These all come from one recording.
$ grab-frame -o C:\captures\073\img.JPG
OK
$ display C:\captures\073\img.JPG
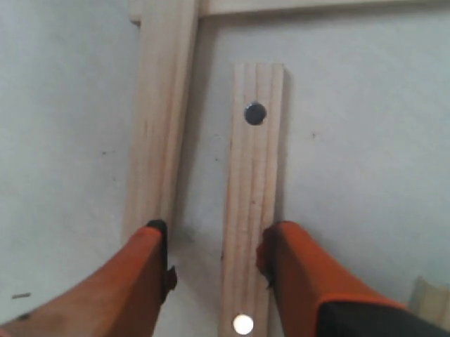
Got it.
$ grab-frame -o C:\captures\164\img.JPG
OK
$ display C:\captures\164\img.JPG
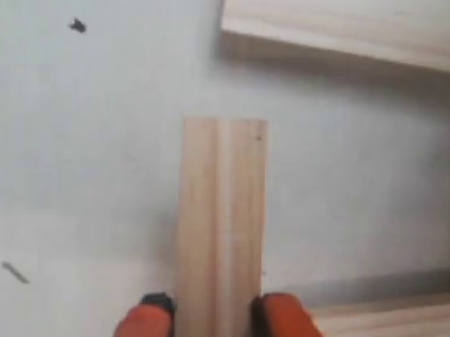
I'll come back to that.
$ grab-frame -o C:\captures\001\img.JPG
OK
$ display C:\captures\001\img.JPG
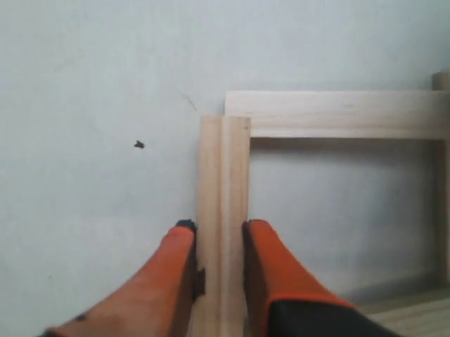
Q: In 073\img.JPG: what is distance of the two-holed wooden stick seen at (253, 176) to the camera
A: 4.7 inches.
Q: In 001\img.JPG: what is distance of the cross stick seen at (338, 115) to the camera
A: Roughly 4.9 inches from the viewpoint.
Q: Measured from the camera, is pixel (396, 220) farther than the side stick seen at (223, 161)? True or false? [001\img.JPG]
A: True
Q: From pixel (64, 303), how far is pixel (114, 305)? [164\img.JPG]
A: Straight line: 0.5 inches.
